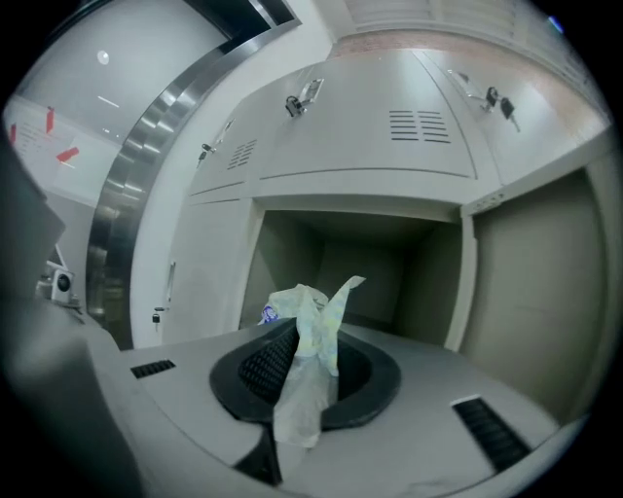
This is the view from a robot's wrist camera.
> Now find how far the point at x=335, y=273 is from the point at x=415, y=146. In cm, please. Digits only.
44.4
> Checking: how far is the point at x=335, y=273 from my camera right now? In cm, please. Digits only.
51.1
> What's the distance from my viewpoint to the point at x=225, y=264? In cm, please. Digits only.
19.8
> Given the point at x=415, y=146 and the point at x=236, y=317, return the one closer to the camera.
point at x=415, y=146
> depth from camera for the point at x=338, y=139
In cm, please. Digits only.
15.6
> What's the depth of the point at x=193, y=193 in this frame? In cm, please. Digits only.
32.5
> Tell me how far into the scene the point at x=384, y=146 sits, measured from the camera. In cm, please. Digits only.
12.9
